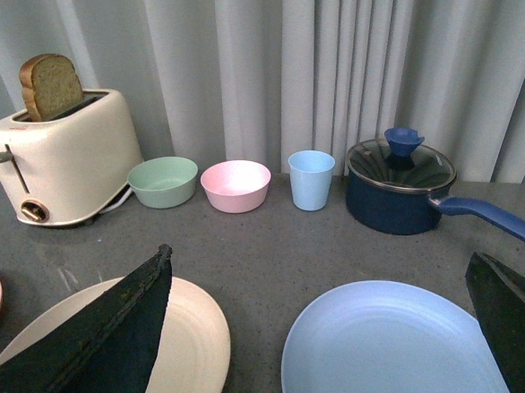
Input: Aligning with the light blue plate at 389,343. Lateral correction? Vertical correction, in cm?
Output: 10.1 right, 27.0 down
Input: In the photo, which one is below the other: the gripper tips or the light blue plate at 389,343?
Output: the light blue plate at 389,343
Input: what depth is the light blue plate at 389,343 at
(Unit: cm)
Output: 38.0
